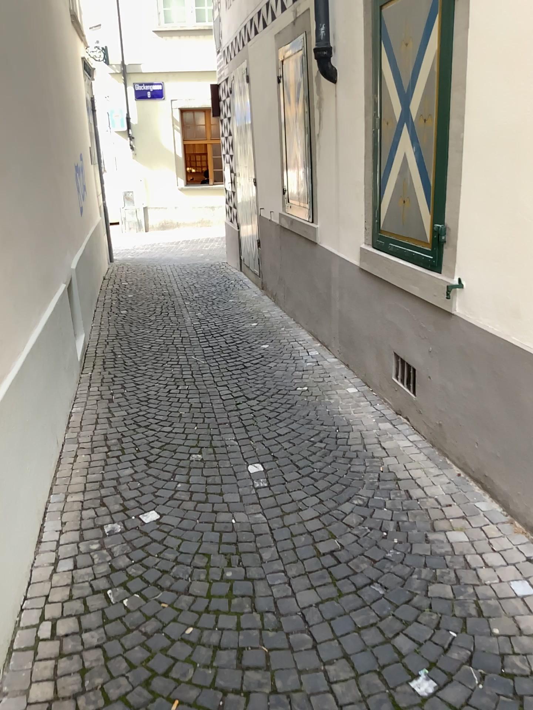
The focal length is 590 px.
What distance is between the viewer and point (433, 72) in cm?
288

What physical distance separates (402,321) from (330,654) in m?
2.06

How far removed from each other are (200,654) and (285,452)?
151cm

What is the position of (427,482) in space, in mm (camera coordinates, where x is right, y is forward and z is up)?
(816, 2963, -682)

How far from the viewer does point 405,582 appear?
2307mm

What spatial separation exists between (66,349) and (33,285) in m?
1.09

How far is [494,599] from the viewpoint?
2174 mm

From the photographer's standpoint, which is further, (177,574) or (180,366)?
(180,366)

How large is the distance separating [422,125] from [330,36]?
151 cm

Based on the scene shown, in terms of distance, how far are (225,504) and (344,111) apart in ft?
9.20

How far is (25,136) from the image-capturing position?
328 centimetres

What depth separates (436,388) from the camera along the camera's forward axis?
3.25 m

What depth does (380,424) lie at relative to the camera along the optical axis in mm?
3664

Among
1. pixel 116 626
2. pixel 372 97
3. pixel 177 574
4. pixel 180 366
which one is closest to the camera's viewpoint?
pixel 116 626

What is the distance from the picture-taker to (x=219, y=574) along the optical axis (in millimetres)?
2406

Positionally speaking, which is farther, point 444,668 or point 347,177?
point 347,177

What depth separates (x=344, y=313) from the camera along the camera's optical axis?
15.1ft

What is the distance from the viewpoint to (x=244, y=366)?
4832 millimetres

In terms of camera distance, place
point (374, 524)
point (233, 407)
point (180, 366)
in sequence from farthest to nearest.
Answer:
1. point (180, 366)
2. point (233, 407)
3. point (374, 524)

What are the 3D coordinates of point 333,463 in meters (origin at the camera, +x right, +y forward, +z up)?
(0.37, 3.25, -0.64)

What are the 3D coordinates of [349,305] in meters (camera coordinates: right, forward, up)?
(0.64, 4.46, 0.32)

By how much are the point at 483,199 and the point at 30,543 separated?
7.62 ft

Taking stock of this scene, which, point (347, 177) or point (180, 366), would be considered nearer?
point (347, 177)
